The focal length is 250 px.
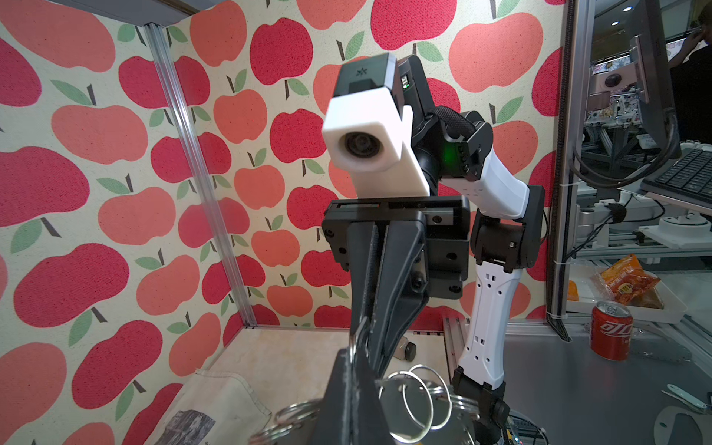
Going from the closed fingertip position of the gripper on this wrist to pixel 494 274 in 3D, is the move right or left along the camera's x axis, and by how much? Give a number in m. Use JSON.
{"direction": "right", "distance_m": 0.248}

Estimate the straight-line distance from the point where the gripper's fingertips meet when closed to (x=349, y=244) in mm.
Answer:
73

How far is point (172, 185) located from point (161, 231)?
138mm

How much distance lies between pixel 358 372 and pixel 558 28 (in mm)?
752

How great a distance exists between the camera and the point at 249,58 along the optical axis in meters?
0.698

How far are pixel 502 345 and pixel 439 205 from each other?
1.314 feet

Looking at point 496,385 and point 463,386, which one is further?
point 463,386

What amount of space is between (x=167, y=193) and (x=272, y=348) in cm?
55.7

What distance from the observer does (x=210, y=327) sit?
845mm

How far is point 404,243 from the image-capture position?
146mm

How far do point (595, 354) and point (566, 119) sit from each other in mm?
524

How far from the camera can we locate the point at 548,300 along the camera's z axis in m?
0.688

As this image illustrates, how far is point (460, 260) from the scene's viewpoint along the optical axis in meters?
0.170

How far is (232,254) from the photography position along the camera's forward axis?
3.048ft

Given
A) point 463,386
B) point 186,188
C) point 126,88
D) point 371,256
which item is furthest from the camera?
point 186,188

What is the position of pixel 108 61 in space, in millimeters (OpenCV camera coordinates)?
(-618, -373, 635)

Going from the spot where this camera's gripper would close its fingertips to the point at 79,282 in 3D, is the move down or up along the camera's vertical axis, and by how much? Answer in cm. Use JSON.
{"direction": "down", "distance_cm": 8.2}

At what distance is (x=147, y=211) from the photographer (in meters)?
0.692

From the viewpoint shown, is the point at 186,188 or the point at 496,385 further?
the point at 186,188

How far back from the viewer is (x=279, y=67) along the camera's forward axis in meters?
0.685

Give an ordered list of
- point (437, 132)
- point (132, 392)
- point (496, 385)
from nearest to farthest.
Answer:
1. point (437, 132)
2. point (496, 385)
3. point (132, 392)

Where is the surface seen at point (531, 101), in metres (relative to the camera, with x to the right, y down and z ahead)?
(0.417, -0.252, 0.574)

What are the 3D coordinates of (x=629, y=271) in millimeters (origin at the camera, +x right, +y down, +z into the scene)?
(792, 141, 706)

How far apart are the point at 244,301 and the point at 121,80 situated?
2.424ft

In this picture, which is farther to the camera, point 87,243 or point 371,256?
point 87,243

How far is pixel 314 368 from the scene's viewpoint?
0.711 metres

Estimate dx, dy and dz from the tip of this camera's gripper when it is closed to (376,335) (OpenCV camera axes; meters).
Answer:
(0.014, 0.005, 0.031)
